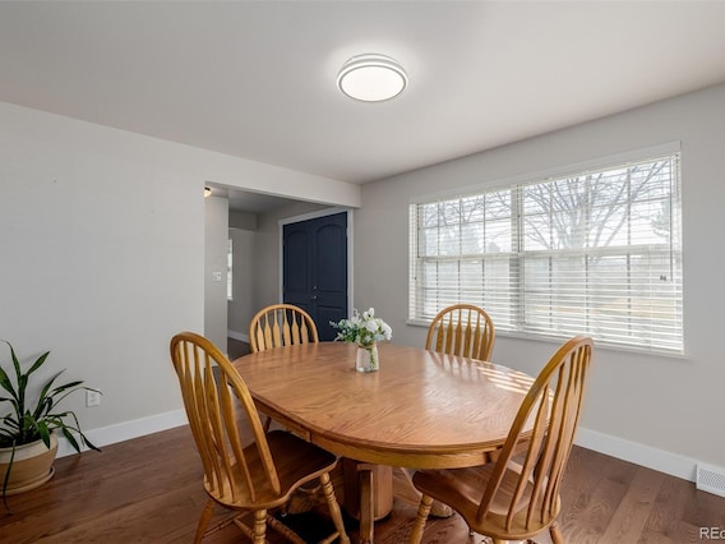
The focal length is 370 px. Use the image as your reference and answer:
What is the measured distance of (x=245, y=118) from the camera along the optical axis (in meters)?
2.56

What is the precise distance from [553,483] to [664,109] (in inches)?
95.1

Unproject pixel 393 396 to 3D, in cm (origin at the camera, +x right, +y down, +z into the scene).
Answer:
(13, 50, 147)

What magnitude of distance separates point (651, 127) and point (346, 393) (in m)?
2.53

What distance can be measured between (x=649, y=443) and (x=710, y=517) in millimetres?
533

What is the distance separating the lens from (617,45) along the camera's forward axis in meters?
1.70

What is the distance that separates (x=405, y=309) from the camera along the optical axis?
3.86m

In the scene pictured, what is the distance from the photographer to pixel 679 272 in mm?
2195

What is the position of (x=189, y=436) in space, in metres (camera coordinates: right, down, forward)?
(-1.32, 1.26, 2.85)

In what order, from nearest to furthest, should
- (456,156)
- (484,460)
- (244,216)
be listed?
1. (484,460)
2. (456,156)
3. (244,216)

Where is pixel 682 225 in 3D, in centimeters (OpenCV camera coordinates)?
(196, -28, 218)

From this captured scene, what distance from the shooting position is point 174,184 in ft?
10.0

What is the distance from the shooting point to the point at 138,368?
2.88m

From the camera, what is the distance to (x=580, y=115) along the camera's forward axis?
2461 millimetres

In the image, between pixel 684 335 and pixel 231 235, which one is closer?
pixel 684 335

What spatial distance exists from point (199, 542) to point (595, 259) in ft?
9.12

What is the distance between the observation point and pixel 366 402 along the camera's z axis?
141 cm

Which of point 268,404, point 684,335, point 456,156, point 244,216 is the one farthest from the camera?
point 244,216

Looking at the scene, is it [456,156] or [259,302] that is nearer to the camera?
[456,156]

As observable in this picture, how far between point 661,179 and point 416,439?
7.82 ft

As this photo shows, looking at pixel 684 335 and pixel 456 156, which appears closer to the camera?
pixel 684 335

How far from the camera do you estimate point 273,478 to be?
124cm

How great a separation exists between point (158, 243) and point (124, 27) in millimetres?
1680
